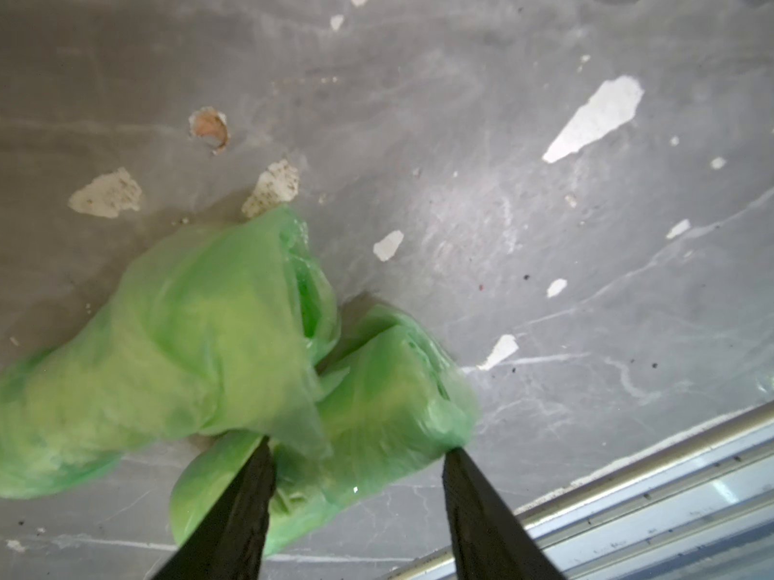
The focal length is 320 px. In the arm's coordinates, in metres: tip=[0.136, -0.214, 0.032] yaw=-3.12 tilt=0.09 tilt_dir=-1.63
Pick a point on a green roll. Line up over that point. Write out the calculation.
Green roll: pixel (214, 329)
Going straight down, the gripper lands at: (353, 396)
Gap right in the picture: about -0.030 m
Gap up in the picture: about 0.049 m
Picture right, in the arm's axes = (cos(yaw), sin(yaw)) = (cos(-3.12), sin(-3.12)) = (-1.000, -0.022)
Picture up, in the arm's axes = (-sin(yaw), cos(yaw)) = (0.022, -1.000)
Move = gap right * picture right + gap up * picture up = -0.030 * (-1.000, -0.022) + 0.049 * (0.022, -1.000) = (0.031, -0.048) m
Goal = tip + move = (0.136, -0.214) + (0.031, -0.048) = (0.167, -0.262) m
Distance to move = sqrt(0.031^2 + (-0.048)^2) = 0.057 m
Lined up before moving (within 0.02 m)? 0.057 >= 0.02, so no
